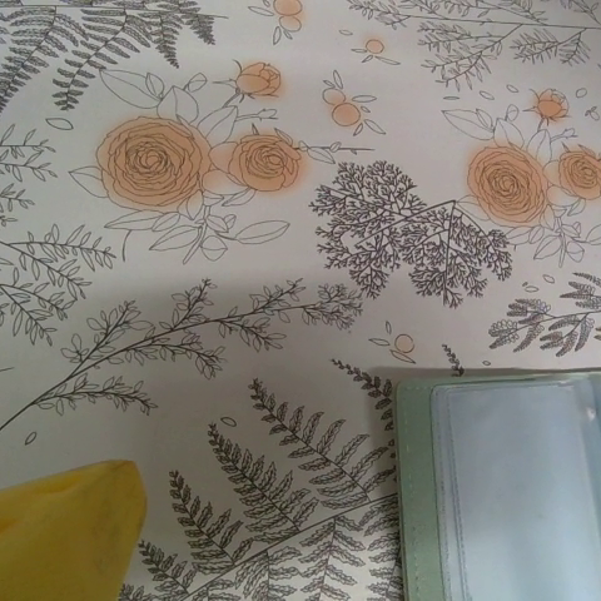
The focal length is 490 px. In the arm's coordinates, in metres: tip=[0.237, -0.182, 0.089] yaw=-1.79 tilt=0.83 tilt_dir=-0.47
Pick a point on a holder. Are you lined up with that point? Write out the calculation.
Holder: at (532, 488)
Where the gripper would land if lowered straight down: (325, 479)
Error right in the image ≈ 0.074 m
Error up in the image ≈ -0.005 m
Image right, in the arm's axes = (cos(yaw), sin(yaw)) = (cos(-1.79), sin(-1.79)) = (-0.217, -0.976)
Image up, in the arm's axes = (-sin(yaw), cos(yaw)) = (0.976, -0.217)
Move = error right · image right + error up · image up = 0.074 · (-0.217, -0.976) + (-0.005) · (0.976, -0.217) = (-0.021, -0.071) m
Target = tip + move = (0.237, -0.182) + (-0.021, -0.071) = (0.216, -0.253) m
Length of the move = √((-0.021)² + (-0.071)²) = 0.074 m
Lined up (within 0.02 m)? 0.074 ≥ 0.02, so no
